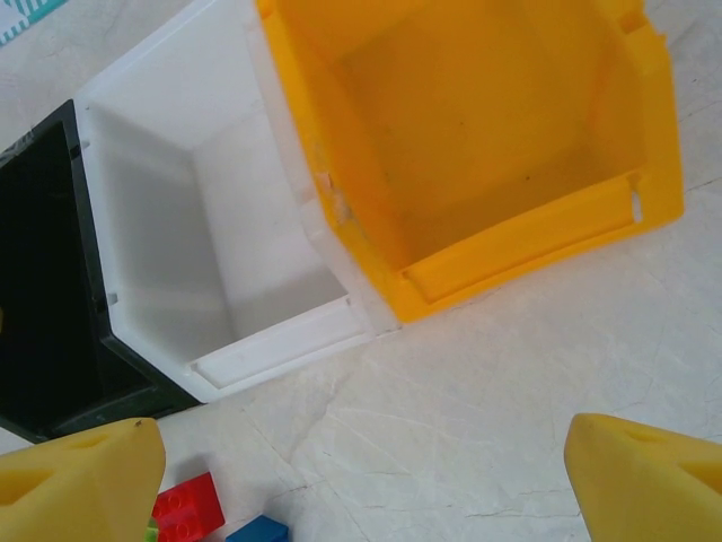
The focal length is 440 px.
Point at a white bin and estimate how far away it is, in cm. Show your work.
Location: (271, 340)
Edges: (130, 50), (276, 375)
Span in pixels = √((276 − 130)² + (375 − 50)²) = 356 px
True span ≈ 18.8 cm
Distance from the camera = focal length × true span / span in pixels = 440 × 18.8 / 356 = 23.2 cm
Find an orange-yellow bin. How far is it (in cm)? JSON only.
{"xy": [508, 254], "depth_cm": 17.2}
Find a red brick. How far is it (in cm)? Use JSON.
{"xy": [186, 506], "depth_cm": 25.2}
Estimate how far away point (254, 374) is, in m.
0.23
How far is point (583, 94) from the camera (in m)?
0.20
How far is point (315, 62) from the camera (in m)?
0.22
